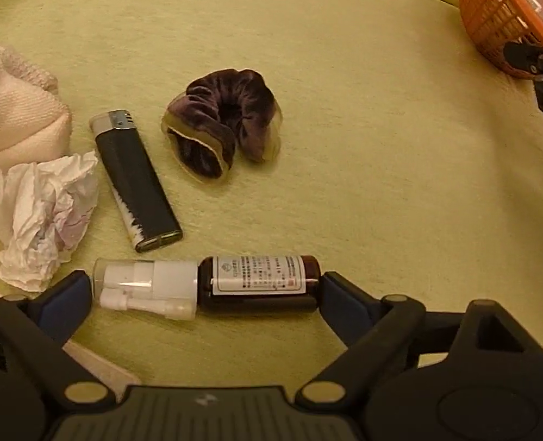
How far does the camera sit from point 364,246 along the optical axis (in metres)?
0.194

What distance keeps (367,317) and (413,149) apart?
6.15 inches

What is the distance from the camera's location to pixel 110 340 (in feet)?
0.482

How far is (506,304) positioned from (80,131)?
248 millimetres

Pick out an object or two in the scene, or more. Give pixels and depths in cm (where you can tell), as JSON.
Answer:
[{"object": "crumpled white tissue", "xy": [37, 213], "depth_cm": 12.6}, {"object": "small brown glass spray bottle", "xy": [211, 287]}, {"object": "glossy black lighter", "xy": [135, 181], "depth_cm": 17.4}, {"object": "waffle-weave pink cloth", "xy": [21, 121], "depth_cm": 13.3}, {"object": "dark purple velvet scrunchie", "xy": [225, 129], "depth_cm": 17.6}]

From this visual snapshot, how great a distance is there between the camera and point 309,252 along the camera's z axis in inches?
7.33

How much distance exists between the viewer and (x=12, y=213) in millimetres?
127

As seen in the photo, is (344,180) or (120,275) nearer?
(120,275)

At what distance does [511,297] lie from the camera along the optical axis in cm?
19.7

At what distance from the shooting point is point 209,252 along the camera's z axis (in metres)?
0.176

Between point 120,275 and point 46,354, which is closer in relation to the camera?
point 46,354

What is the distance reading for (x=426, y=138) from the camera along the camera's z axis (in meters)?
0.245

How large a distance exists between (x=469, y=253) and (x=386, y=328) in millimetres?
142

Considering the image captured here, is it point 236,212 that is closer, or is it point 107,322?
point 107,322

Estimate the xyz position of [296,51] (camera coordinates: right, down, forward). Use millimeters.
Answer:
(20, -116, 268)

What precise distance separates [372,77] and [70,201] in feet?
0.711

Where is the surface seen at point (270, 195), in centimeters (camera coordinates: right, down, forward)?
(0.0, -1.2, 19.8)

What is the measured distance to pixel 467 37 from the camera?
1.123ft
